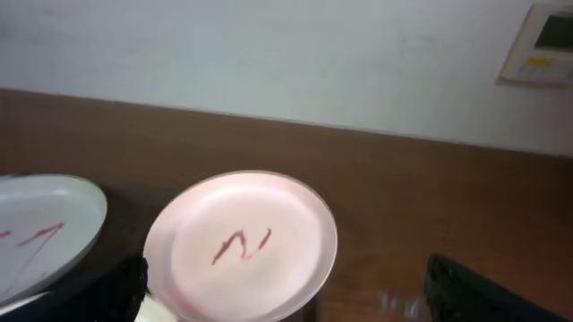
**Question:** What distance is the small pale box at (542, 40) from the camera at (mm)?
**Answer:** Estimated at 495 millimeters.

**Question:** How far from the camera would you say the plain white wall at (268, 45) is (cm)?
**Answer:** Looks like 56.1 centimeters.

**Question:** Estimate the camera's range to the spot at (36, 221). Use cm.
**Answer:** Approximately 32.3 centimeters.

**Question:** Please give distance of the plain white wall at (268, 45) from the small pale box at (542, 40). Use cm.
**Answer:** approx 47.9 centimeters

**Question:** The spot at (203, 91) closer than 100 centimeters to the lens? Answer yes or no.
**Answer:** yes

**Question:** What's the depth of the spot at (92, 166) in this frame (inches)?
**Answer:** 16.9 inches or so.

